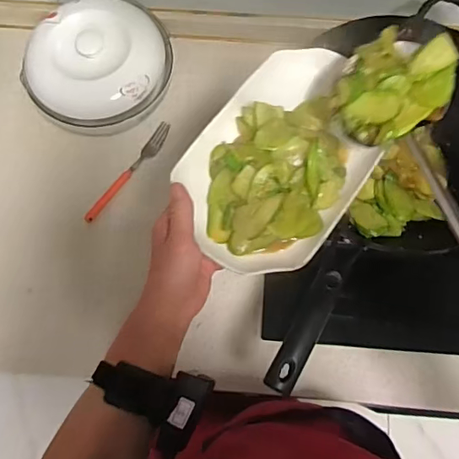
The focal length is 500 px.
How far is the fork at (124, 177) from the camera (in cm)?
76.7
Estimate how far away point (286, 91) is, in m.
0.491
